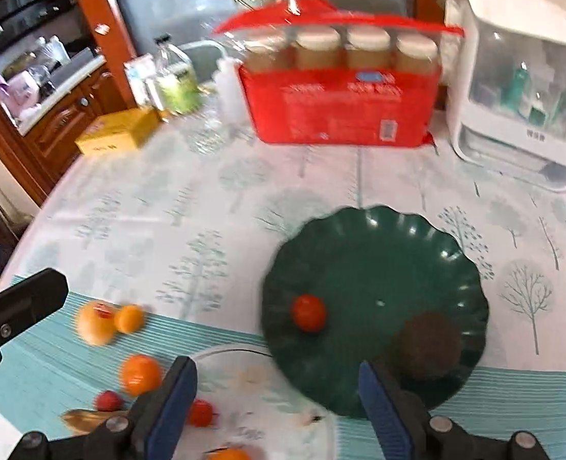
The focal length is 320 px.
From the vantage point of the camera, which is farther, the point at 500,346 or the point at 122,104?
the point at 122,104

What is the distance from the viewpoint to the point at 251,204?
0.433 meters

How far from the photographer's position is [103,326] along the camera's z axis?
302 mm

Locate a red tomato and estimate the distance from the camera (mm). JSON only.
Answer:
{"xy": [309, 312], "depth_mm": 291}

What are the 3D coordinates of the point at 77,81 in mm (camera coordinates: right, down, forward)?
(-1044, -828, 1239)

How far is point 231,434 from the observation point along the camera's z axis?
0.815 ft

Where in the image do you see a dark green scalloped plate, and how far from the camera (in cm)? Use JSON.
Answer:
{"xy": [379, 260], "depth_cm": 34.2}

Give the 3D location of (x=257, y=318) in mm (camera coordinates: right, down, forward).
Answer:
(-27, 94, 325)

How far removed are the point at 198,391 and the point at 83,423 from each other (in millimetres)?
130

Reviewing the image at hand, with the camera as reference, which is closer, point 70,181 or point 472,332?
point 472,332

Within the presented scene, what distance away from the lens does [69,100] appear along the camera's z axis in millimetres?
1225

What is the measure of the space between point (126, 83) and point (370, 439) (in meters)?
0.838

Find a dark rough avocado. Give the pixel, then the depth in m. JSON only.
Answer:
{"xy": [428, 347], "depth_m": 0.227}

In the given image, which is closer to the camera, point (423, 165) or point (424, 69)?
point (424, 69)

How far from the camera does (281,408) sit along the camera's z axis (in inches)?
10.30

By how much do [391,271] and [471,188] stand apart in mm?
215

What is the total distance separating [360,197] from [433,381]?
25.6cm

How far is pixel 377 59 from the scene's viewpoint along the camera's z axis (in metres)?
0.361

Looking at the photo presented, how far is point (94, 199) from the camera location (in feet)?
1.665

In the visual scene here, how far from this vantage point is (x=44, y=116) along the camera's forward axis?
1.089m
